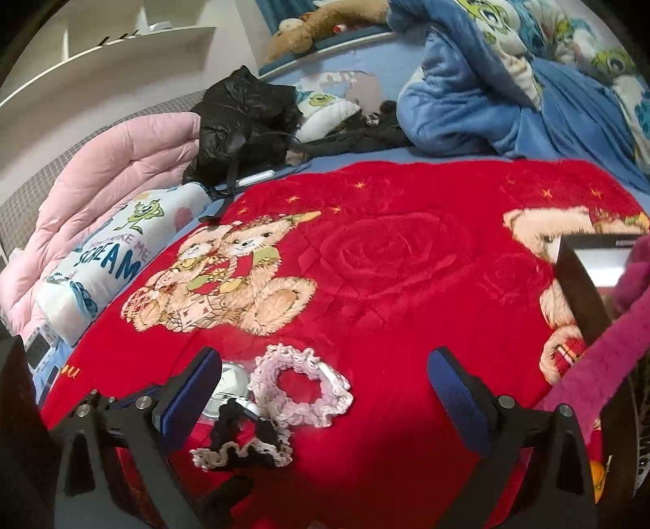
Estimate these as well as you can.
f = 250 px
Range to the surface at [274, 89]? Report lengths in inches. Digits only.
35.8

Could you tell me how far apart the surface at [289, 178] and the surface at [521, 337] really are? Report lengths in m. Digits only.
0.558

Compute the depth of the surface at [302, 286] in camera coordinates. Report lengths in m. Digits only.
0.253

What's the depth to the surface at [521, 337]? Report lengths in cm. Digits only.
12.9

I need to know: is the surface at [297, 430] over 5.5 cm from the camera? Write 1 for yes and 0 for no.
1

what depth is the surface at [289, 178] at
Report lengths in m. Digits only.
0.562

